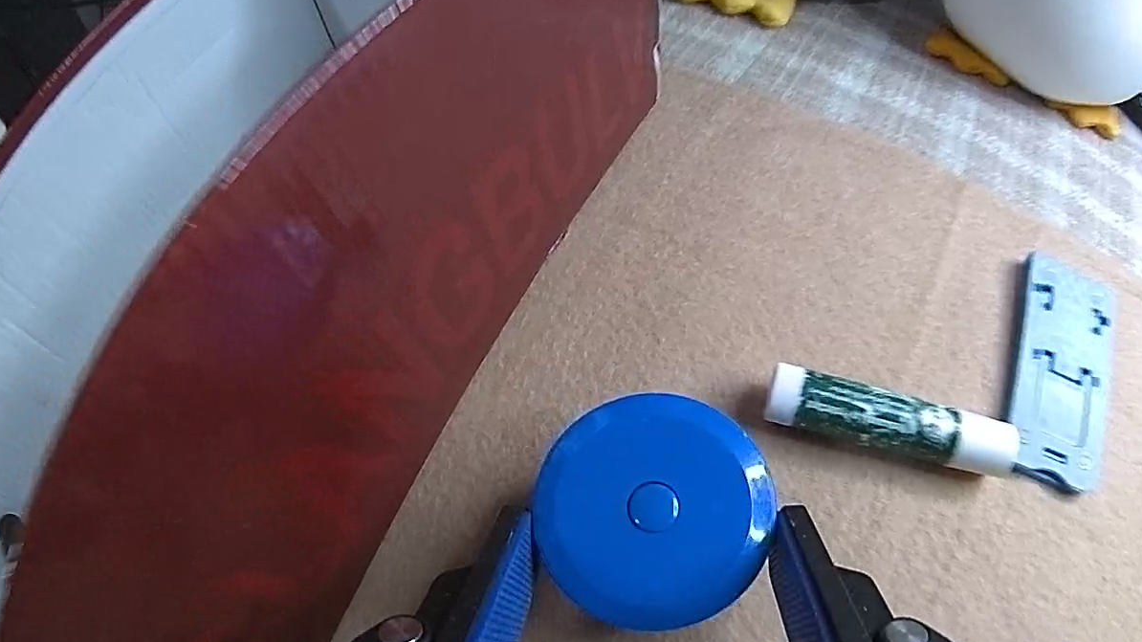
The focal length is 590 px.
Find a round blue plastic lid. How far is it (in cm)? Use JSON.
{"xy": [650, 499], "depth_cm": 11.1}
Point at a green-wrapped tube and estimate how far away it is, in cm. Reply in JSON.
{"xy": [842, 409], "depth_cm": 14.2}
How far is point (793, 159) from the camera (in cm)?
19.6
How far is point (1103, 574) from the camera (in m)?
0.13
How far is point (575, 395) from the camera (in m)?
0.16
